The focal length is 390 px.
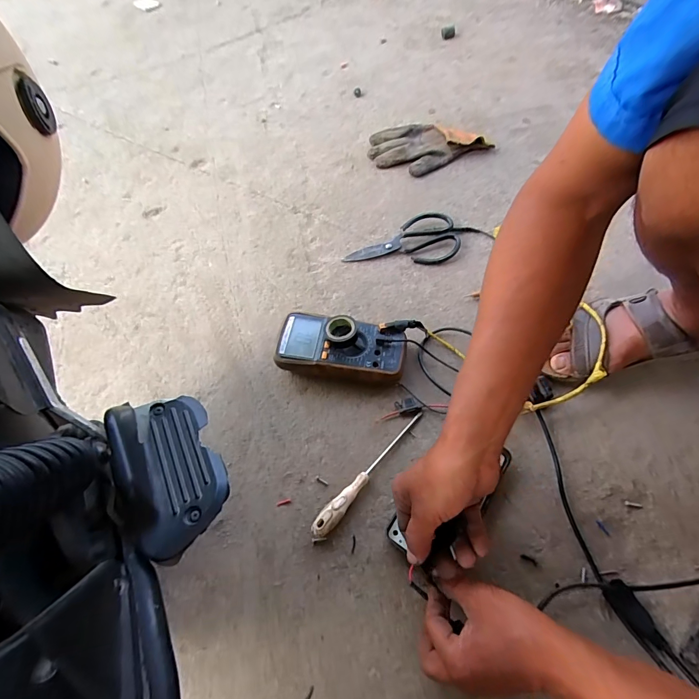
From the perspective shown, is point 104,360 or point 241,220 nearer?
point 104,360

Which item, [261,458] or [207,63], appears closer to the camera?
[261,458]

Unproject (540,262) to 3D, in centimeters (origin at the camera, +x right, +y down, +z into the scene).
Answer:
(16.8, -7.6, 34.0)

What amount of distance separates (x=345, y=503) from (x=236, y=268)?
1.564 ft

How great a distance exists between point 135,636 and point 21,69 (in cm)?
46.4

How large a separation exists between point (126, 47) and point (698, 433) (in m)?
1.601

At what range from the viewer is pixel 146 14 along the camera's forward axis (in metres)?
1.134

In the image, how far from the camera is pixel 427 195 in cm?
77.8

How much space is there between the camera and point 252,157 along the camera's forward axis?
0.892 m

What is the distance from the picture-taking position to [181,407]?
1.279 ft

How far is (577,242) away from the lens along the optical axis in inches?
13.45

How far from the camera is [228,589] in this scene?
46.0 centimetres

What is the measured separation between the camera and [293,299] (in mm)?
685

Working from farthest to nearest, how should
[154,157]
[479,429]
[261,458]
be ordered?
[154,157] → [261,458] → [479,429]

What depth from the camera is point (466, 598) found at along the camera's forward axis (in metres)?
0.353

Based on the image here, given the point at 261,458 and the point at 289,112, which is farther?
the point at 289,112

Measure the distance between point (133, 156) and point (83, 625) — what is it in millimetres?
994

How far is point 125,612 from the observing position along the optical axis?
0.273m

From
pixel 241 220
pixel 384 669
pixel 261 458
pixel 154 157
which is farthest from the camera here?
pixel 154 157

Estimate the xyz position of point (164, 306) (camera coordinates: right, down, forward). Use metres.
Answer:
(-0.332, -0.077, 0.697)

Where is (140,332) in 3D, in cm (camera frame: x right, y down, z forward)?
(-36.3, -2.9, 67.0)

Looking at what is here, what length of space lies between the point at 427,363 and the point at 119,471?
0.421m

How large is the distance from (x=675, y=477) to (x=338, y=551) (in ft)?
1.372
